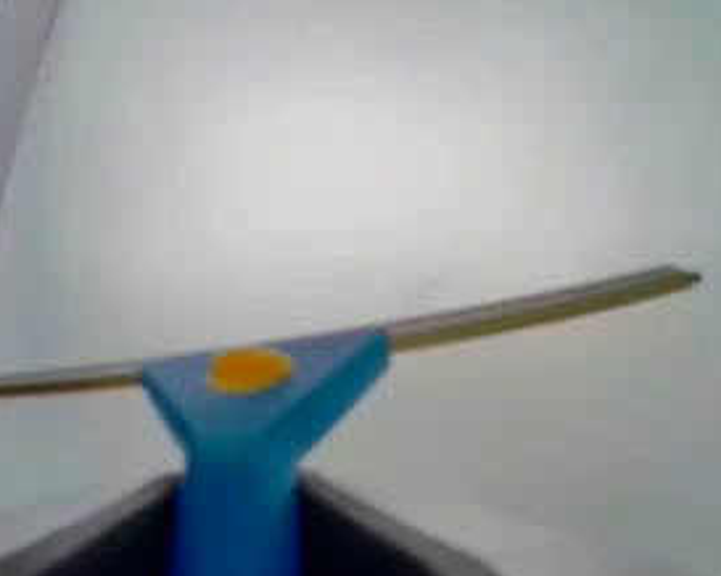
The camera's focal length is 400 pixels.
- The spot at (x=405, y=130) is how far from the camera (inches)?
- The spot at (x=405, y=130) sits about 7.5 in away.
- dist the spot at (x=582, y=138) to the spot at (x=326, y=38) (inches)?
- Estimated: 5.7 in.
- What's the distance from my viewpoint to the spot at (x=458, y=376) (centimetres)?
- Roughly 16.0 cm.
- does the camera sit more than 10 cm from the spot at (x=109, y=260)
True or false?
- True.
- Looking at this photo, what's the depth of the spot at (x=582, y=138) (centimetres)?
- The spot at (x=582, y=138) sits about 19.2 cm away.
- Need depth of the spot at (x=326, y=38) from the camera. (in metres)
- I'd say 0.207 m.
